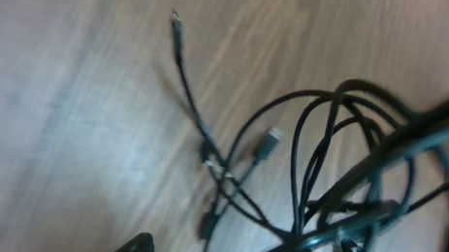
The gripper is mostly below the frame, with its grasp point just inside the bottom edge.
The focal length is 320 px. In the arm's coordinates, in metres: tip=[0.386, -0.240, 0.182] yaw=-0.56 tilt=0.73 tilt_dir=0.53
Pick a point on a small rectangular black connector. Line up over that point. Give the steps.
Small rectangular black connector: pixel (272, 136)
Where the gripper would land: (161, 214)
Gap right in the image ~ 0.105 m
Gap up in the image ~ 0.076 m
Image right, in the arm's axes = (cos(yaw), sin(yaw)) = (cos(-0.56), sin(-0.56)) = (0.847, -0.531)
Image up, in the arm's axes = (-sin(yaw), cos(yaw)) = (0.531, 0.847)
Move = gap right * image right + gap up * image up = 0.105 * (0.847, -0.531) + 0.076 * (0.531, 0.847) = (0.129, 0.009) m
Goal = tip + move = (0.386, -0.240) + (0.129, 0.009) = (0.515, -0.231) m
Distance to move = sqrt(0.129**2 + 0.009**2) = 0.129 m
Lined up already (within 0.02 m)? 0.129 >= 0.02, so no
